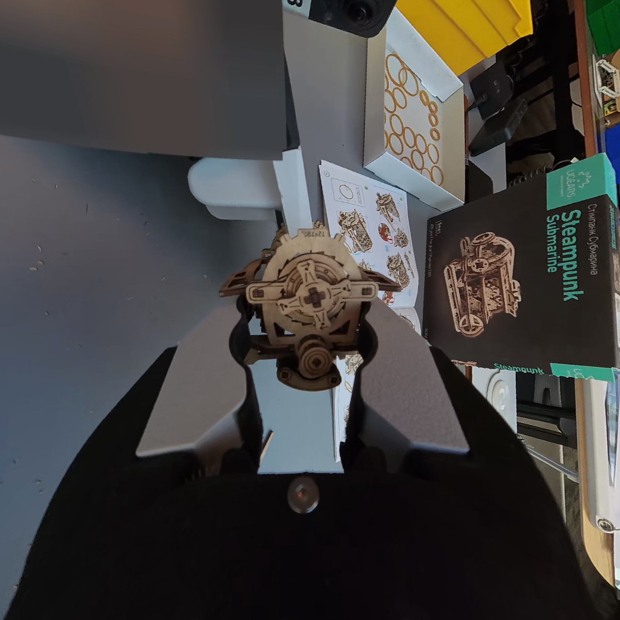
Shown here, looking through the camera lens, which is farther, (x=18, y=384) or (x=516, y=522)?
(x=18, y=384)

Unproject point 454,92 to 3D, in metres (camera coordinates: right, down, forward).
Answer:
(0.217, -0.328, 0.401)

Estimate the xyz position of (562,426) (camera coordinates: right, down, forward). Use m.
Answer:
(1.007, 0.465, 1.073)

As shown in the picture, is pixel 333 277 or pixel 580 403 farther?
pixel 580 403

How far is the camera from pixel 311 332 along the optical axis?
10.6 centimetres

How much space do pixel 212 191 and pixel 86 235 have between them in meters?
0.093

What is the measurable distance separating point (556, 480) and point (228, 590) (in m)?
4.269

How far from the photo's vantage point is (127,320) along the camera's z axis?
6.80 inches

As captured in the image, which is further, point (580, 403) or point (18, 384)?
point (580, 403)

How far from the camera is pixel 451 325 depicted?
12.75 inches

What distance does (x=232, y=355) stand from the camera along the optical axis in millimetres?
88

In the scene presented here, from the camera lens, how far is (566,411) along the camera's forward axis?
1056 millimetres

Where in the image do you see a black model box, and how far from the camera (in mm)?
(516, 283), 274 mm

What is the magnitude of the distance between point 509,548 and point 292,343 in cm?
8.0

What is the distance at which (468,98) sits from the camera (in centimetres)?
47.6

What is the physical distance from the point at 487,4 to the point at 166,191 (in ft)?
1.470

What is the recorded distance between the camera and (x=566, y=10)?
1517mm

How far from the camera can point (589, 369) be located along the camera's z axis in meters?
0.223
